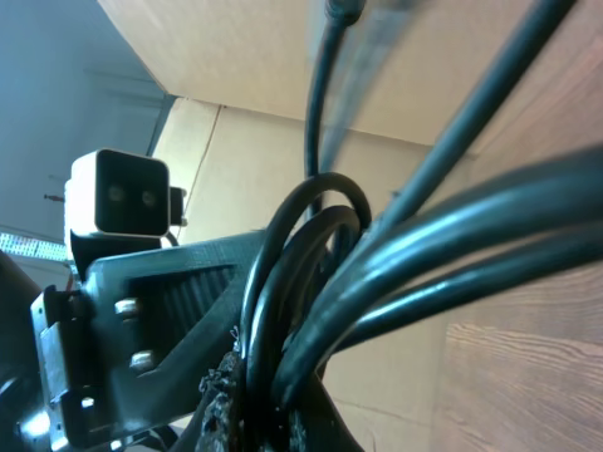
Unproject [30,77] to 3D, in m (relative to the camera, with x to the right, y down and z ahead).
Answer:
(-1.620, -0.891, 2.332)

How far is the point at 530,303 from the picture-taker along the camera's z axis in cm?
56.2

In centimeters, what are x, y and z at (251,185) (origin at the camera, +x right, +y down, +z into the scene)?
(-12.8, -10.4, 103.7)

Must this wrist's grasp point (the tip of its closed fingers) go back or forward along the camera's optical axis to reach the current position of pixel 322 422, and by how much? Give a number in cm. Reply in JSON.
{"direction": "back", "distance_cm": 3.3}

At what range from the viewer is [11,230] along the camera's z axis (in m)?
2.364

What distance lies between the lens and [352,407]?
903mm

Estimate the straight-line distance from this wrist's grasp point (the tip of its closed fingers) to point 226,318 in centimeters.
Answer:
4.7

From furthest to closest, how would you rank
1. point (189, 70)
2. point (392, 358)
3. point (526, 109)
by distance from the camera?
point (392, 358), point (189, 70), point (526, 109)

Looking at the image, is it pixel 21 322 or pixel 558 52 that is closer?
pixel 21 322

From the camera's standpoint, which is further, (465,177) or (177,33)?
(465,177)

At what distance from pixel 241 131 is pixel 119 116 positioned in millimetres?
2645

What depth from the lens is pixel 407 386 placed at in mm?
907

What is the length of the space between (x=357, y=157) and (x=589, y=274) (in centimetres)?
64.0

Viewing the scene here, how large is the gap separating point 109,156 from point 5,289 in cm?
9.4

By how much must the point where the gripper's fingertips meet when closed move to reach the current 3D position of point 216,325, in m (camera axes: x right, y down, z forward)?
(-0.024, 0.000, 0.044)

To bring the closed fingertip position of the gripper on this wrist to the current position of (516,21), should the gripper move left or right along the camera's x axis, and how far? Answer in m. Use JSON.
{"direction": "right", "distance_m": 0.280}

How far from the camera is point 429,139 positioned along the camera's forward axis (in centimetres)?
91.6

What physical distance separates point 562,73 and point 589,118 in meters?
0.132

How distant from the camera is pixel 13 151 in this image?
231.1 cm

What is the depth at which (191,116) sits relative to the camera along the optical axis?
109.7cm

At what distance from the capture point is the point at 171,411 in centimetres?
14.0

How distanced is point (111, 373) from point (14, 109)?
107.79 inches

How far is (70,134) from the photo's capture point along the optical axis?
9.144ft

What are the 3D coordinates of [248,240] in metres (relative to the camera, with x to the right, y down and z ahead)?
(-0.019, 0.005, 0.141)

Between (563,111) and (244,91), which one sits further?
(244,91)

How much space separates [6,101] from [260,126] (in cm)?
197.5

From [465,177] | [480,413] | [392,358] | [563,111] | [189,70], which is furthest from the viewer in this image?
[465,177]
